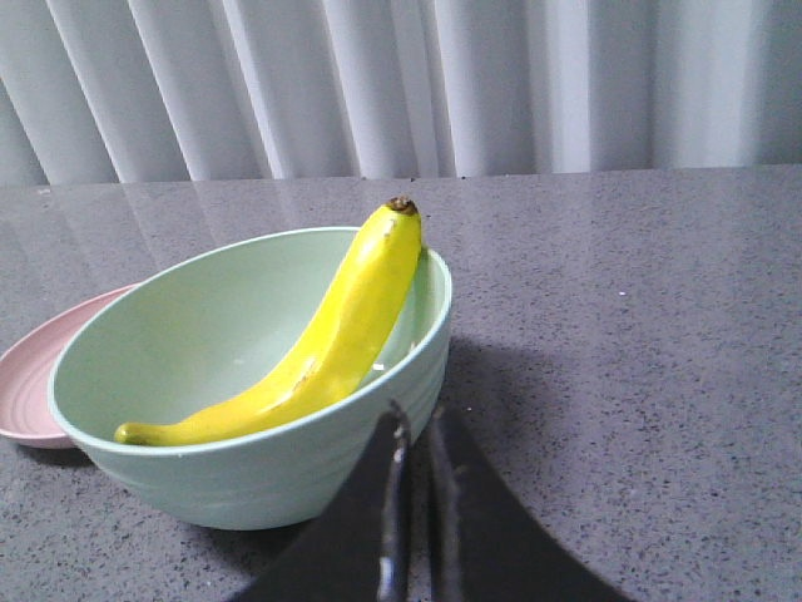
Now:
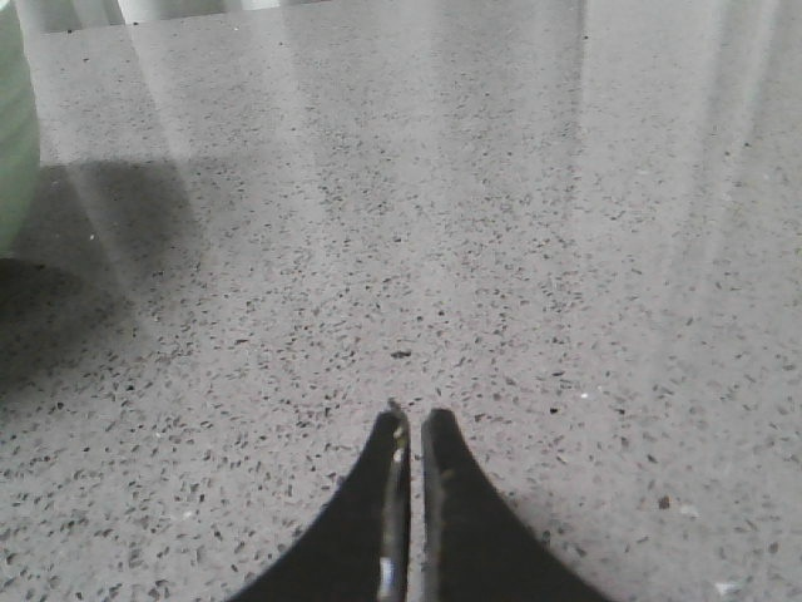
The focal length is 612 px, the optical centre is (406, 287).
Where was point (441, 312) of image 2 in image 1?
[760, 594]
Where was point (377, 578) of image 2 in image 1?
on the gripper
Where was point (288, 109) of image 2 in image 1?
[604, 308]
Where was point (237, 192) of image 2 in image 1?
[565, 399]
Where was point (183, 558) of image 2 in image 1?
out of view
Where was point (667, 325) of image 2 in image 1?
out of view
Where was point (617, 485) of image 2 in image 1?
out of view
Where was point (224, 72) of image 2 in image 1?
[543, 250]
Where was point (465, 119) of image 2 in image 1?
[783, 357]
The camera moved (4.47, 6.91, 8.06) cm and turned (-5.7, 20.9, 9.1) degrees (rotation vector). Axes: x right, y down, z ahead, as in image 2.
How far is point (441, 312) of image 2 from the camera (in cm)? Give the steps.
Same point in image 1: (760, 594)
Lens distortion: small
Without the rotation = (760, 594) rotated by (5.7, -20.9, -9.1) degrees = (529, 454)
Shift in y = 454 − 312 = 142 px
Pixels from centre = 454 − 287 = 167 px
Depth = (focal length × move down − pixels from centre × move ahead) / shift = (612 × 6.91 − 167 × 8.06) / 142 = (4228.92 − 1346.02) / 142 = 2882.9 / 142 = 20.3 cm
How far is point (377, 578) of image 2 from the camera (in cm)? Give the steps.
Same point in image 1: it moves with the camera, so can't triangulate
Estimated depth ≈ 6.6 cm
